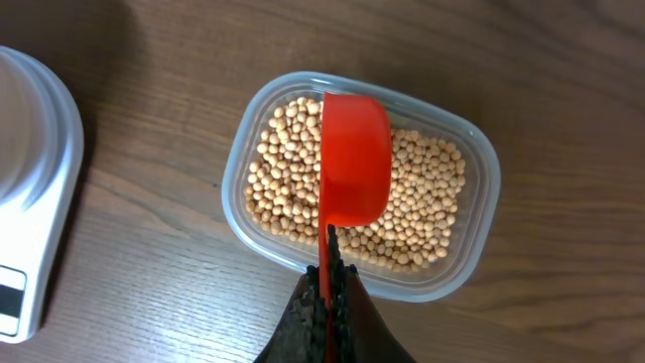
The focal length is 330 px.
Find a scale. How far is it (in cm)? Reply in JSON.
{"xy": [41, 126], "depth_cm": 23.1}
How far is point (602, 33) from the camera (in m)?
0.27
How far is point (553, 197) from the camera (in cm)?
26.4
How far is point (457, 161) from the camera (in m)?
0.21
